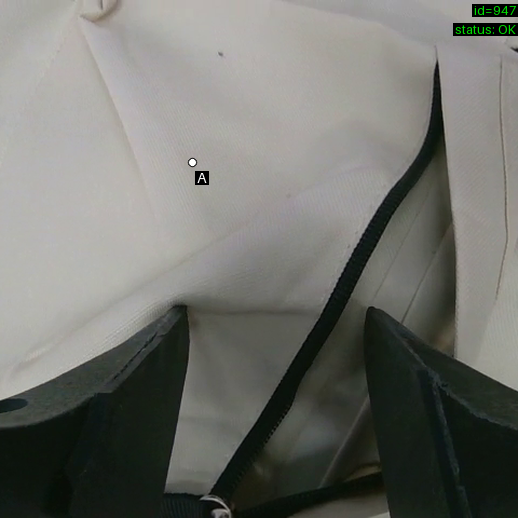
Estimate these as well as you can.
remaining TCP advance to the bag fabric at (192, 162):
5.7 cm.
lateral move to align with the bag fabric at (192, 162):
3.1 cm left.
